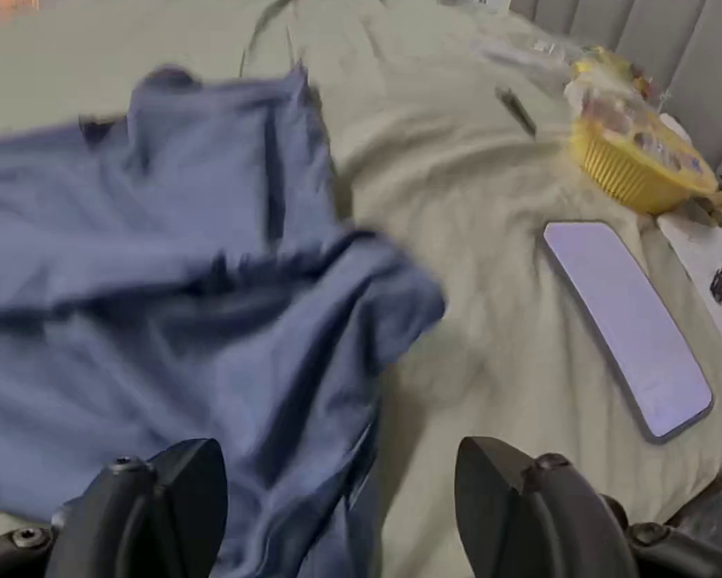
the spot at pixel (254, 295) distance from viewpoint = 17.8 cm
the spot at pixel (201, 349) ↔ the spot at pixel (34, 137) distance = 25.4 cm
the spot at pixel (395, 488) z-depth = 14.8 cm
depth order the spot at pixel (34, 137) vs the spot at pixel (111, 363) - farther = the spot at pixel (34, 137)
spatial distance the spot at pixel (20, 215) to the spot at pixel (111, 363) = 14.8 cm
